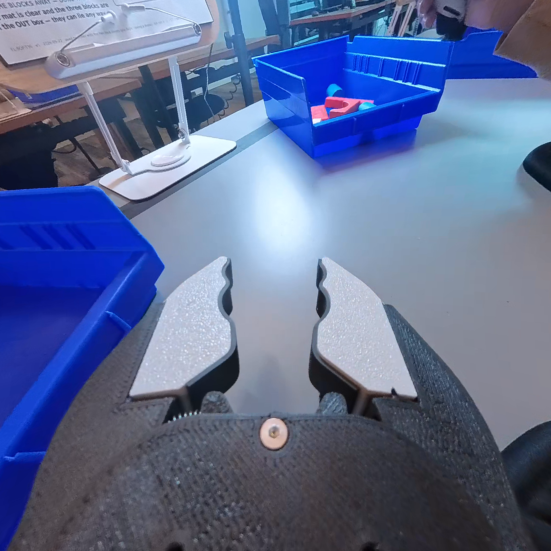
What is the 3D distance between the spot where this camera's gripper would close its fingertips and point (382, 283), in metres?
0.107

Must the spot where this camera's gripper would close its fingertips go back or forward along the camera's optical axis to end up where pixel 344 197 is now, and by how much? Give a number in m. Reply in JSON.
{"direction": "forward", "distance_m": 0.141}

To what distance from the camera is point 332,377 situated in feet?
0.223

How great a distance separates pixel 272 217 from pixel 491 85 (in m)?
0.564

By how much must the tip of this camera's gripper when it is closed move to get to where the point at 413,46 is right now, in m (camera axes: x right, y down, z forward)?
(0.211, -0.341, 0.208)

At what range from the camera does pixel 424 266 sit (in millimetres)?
202

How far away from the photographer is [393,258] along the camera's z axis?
0.699ft

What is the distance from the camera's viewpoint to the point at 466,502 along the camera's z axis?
0.041 meters

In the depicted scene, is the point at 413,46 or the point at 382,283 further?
the point at 413,46

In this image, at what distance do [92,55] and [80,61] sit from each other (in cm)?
1.6

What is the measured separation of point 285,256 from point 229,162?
259 millimetres

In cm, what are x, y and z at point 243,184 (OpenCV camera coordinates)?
(-4.7, -13.6, 34.5)

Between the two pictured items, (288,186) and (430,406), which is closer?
(430,406)

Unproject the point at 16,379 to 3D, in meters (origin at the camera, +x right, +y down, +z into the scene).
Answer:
(-0.207, 0.083, 0.185)

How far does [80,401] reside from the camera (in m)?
0.059

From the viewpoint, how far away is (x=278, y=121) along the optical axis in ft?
1.500

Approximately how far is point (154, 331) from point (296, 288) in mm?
141

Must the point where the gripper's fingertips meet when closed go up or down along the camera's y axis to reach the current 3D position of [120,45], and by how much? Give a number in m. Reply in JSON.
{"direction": "up", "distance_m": 0.265}

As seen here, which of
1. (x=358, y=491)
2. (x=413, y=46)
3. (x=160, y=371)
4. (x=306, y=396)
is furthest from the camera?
(x=413, y=46)

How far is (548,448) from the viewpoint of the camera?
107 mm

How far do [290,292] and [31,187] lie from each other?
6.789ft

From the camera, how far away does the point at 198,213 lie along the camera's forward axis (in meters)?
0.311

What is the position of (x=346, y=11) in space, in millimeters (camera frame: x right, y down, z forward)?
(719, -2680, 2351)

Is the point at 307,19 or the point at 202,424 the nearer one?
the point at 202,424

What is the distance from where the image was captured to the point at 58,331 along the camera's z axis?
0.693 ft

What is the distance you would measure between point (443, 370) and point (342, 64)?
669 mm

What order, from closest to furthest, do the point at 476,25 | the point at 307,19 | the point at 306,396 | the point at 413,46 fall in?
the point at 306,396, the point at 476,25, the point at 413,46, the point at 307,19
